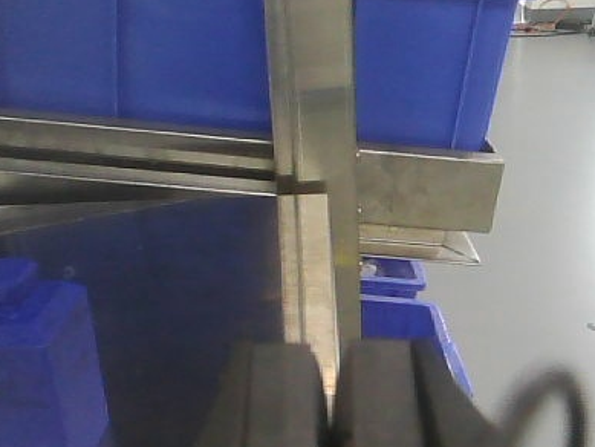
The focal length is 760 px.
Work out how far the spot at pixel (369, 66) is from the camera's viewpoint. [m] ~0.616 meters
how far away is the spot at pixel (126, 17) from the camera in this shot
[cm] ~60.1 centimeters
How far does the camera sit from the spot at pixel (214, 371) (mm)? ~374 millimeters
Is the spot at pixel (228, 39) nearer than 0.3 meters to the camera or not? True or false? false
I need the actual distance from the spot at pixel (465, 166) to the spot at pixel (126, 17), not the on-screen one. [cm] ~30.1 centimeters
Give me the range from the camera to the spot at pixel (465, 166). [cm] ~62.5 centimeters
